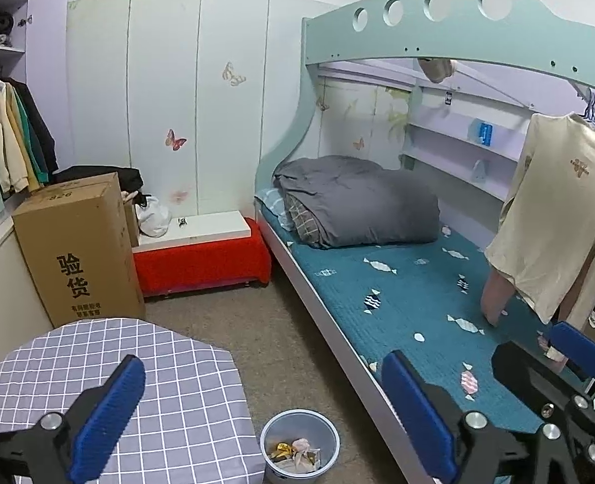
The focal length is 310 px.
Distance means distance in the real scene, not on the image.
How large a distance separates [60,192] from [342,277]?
1.287 meters

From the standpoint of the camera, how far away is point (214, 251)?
1646 millimetres

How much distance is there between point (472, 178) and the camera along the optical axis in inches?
63.78

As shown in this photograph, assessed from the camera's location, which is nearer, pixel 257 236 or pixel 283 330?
pixel 283 330

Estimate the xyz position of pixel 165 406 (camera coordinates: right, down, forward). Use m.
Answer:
(-0.214, 0.271, 0.420)

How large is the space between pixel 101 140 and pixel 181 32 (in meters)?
0.771

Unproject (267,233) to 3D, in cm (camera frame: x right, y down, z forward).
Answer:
(-18.1, -5.0, 183.5)

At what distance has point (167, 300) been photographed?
1.698 metres

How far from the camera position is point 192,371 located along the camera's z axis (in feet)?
1.614

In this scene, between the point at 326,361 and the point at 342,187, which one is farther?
the point at 342,187

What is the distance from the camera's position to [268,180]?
1.940 metres

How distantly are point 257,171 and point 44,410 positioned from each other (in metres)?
1.746

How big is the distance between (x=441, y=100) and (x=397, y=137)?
47.4 centimetres

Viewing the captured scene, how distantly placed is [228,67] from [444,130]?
56.44 inches

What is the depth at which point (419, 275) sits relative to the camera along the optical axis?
1.383 metres

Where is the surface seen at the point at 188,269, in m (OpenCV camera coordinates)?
(-0.606, 0.149, 1.628)

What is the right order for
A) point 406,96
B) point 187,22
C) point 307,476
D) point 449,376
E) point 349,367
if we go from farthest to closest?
1. point 406,96
2. point 187,22
3. point 349,367
4. point 449,376
5. point 307,476

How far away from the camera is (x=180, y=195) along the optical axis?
179.6cm

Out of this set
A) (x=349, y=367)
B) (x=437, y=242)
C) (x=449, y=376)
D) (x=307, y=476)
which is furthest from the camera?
(x=437, y=242)

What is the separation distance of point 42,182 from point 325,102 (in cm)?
169.4

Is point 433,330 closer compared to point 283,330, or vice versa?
point 433,330

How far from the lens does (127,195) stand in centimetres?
140.1

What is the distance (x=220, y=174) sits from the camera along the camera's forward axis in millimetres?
1837
